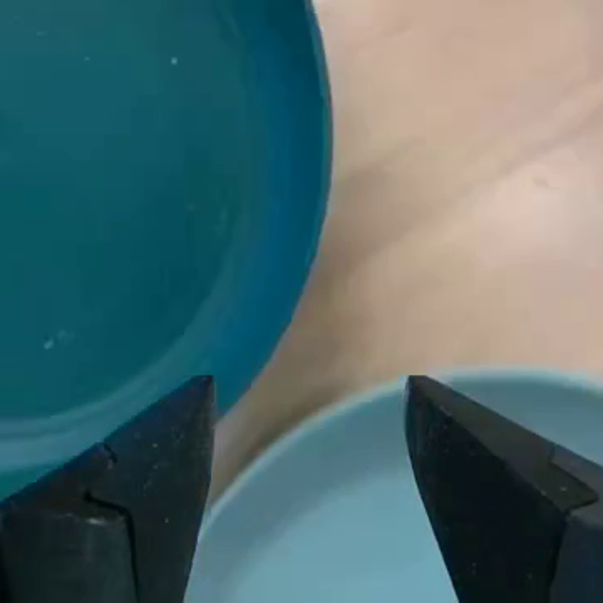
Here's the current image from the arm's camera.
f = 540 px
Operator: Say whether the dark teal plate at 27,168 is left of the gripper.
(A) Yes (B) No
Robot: A
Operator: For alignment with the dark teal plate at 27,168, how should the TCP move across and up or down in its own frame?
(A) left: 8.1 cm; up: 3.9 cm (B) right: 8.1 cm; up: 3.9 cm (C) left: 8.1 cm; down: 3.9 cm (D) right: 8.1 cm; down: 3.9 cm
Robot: A
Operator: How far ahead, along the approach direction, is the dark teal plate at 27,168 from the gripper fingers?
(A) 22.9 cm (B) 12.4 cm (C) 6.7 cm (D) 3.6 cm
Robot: C
